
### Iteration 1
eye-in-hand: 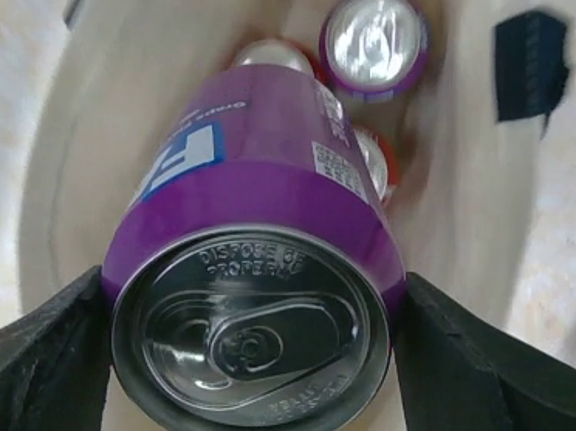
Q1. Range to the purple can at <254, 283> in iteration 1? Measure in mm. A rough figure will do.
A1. 110 millimetres

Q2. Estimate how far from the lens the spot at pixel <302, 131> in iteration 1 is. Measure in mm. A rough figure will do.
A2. 134 millimetres


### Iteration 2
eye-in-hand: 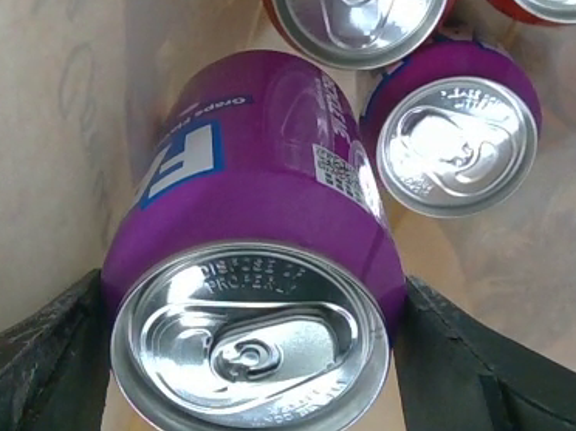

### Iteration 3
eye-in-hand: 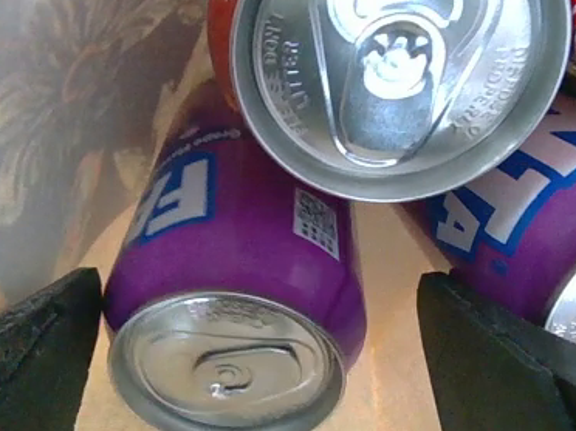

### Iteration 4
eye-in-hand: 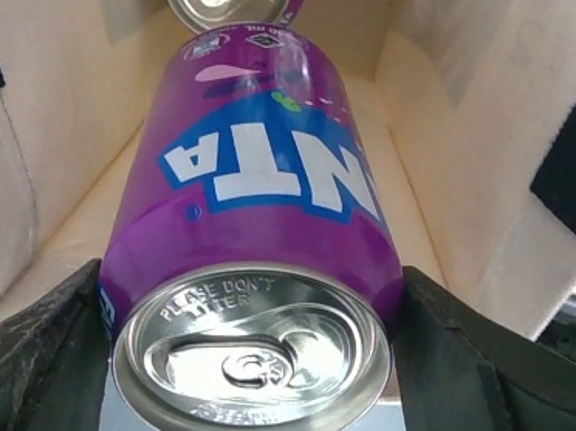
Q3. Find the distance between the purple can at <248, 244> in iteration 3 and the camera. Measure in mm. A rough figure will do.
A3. 122 millimetres

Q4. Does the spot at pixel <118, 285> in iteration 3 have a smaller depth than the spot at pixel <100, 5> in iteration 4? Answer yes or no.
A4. Yes

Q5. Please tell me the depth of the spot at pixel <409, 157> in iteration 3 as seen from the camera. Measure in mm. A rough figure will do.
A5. 105 millimetres

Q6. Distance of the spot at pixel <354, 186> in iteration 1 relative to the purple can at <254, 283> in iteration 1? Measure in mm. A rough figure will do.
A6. 29 millimetres

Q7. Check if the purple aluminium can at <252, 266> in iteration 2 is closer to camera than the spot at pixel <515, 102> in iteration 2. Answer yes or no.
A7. Yes

